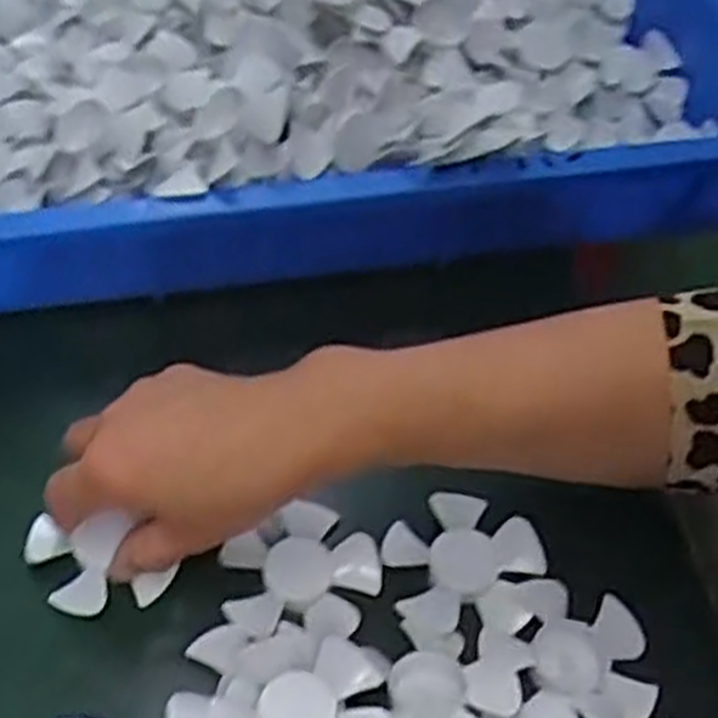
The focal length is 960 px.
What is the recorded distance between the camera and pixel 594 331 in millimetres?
410

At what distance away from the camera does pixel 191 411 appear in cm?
38.2

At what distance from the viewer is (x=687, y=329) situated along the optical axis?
39.8cm

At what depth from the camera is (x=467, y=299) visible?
1.885ft

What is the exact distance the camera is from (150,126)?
1.631ft

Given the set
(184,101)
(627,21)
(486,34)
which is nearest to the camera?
(184,101)

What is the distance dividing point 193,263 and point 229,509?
6.99 inches

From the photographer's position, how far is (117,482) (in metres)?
0.371

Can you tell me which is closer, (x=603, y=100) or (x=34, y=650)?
(x=34, y=650)

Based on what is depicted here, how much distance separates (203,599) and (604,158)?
0.300 metres

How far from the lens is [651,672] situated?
41.7 cm

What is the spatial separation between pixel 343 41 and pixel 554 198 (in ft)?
0.495

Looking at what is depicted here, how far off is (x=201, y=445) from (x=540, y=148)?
0.267m

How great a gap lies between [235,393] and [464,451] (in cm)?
9.8

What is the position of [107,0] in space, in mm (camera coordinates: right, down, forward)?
(-146, -208, 554)

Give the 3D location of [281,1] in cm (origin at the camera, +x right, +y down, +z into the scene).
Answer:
(-4.5, -20.2, 55.2)

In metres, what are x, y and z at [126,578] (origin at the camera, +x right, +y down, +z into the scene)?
(-0.105, 0.100, 0.421)

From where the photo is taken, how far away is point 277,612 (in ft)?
1.385

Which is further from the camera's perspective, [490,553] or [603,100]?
[603,100]

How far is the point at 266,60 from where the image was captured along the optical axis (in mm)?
489

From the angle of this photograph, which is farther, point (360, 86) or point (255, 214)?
point (360, 86)

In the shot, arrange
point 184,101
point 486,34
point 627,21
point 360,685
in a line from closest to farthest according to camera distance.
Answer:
point 360,685 < point 184,101 < point 486,34 < point 627,21

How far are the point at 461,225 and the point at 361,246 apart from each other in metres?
0.054
